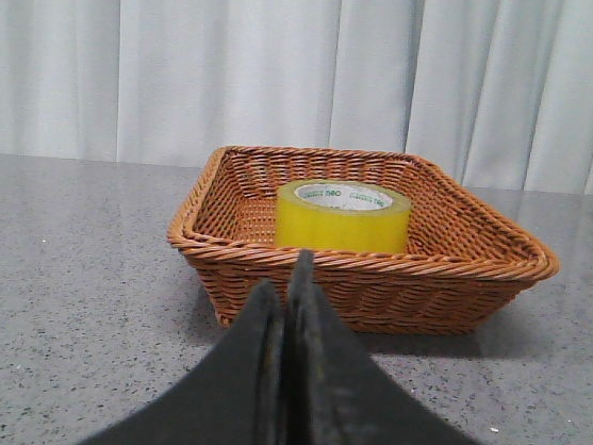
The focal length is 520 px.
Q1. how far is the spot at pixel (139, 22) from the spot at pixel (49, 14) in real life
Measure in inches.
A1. Approximately 4.9 in.

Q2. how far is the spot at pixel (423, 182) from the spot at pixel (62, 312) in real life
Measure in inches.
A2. Approximately 14.5 in.

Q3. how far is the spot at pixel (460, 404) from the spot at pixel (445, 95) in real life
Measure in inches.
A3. Approximately 22.1 in.

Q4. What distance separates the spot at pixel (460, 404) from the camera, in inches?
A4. 11.3 in from the camera.

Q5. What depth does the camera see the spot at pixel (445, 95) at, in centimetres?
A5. The camera is 75.5 cm from the spot at pixel (445, 95).

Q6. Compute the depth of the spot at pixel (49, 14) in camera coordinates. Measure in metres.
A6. I'd say 0.717 m.

